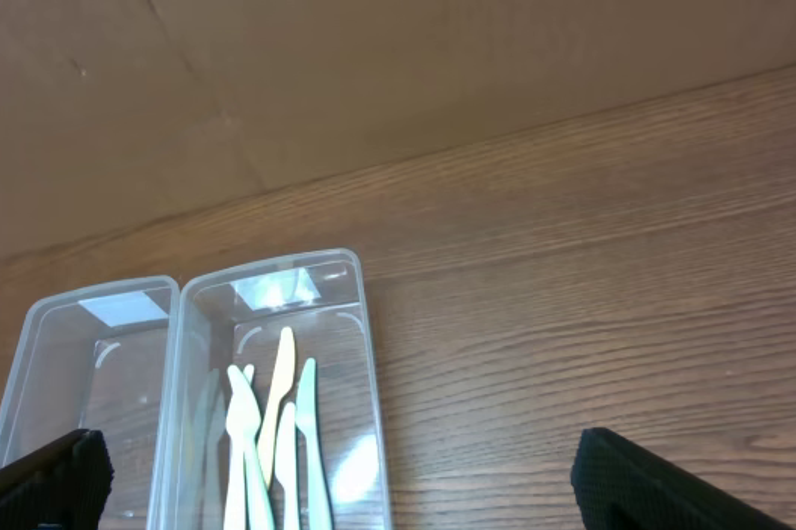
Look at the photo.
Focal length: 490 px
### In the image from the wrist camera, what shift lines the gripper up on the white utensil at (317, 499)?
Left: 1.8 centimeters, then down: 30.9 centimeters.

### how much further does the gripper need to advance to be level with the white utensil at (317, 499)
Approx. 25.1 centimeters.

